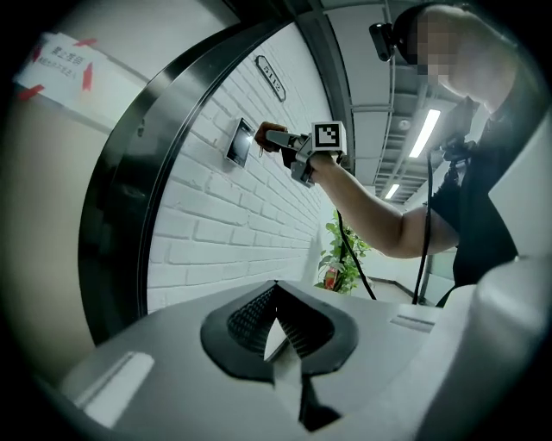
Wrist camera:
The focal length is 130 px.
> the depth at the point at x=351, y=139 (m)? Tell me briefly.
Maybe 2.266 metres.
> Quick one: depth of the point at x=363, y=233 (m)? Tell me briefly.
It's about 0.274 metres away.
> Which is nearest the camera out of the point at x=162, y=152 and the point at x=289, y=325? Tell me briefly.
Should be the point at x=289, y=325.
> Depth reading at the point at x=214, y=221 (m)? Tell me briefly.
0.355 metres, roughly.
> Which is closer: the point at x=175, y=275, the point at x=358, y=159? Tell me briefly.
The point at x=175, y=275 is closer to the camera.
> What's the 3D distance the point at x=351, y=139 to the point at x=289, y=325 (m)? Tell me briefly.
About 3.214 metres.
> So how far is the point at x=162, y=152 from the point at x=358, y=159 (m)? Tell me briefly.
Just about 3.522 metres.
